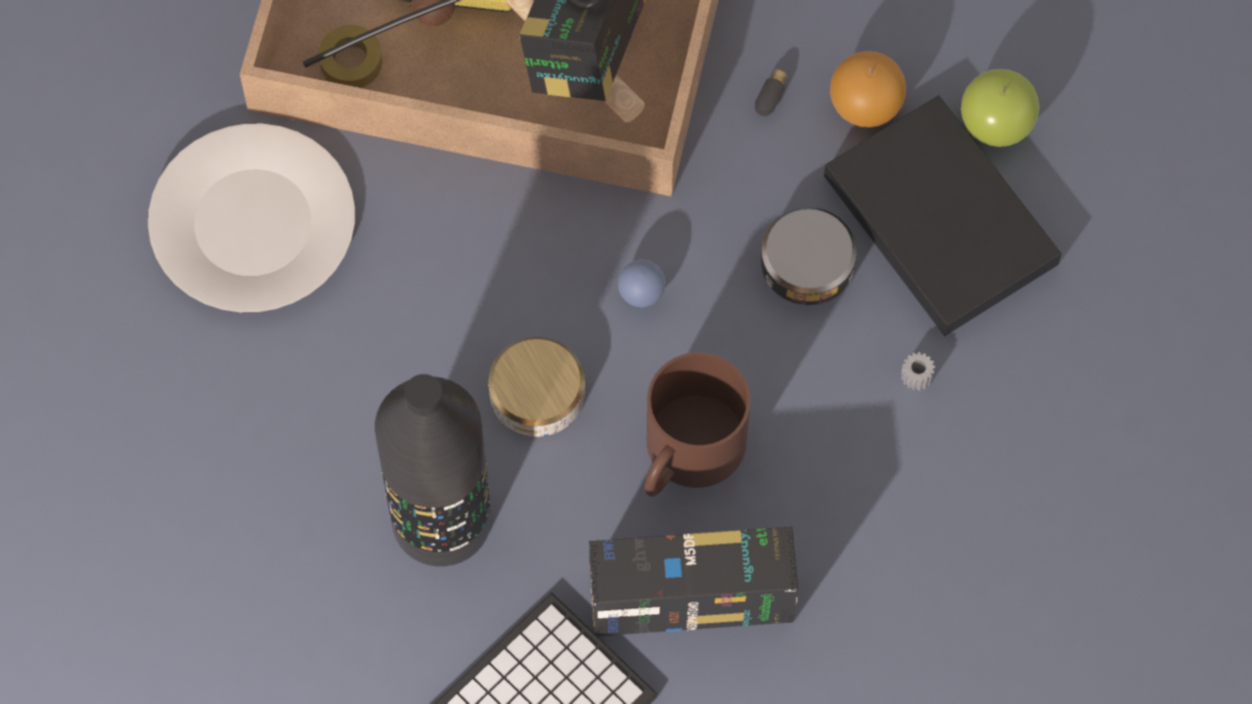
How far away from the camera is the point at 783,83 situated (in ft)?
10.691

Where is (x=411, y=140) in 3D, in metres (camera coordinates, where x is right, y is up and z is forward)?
(-0.197, 0.194, 3.240)

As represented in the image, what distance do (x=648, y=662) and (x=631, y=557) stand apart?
11.5cm

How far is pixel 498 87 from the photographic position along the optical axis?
326.5 centimetres

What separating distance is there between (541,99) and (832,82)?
27.0 cm

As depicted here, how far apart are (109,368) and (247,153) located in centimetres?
23.9

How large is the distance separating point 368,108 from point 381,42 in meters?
0.109

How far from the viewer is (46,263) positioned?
320.1 centimetres

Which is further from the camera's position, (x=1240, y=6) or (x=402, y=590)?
(x=1240, y=6)

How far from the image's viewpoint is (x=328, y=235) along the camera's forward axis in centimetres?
320.0

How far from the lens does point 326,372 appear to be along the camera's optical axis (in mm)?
3162

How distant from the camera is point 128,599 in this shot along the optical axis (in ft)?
10.112

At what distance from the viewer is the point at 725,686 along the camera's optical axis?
3054 millimetres

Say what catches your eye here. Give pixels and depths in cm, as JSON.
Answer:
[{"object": "can", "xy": [808, 256], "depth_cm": 316.7}]

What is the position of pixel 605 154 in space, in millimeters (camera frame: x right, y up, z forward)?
(-18, 178, 3174)

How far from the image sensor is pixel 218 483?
3.123 metres
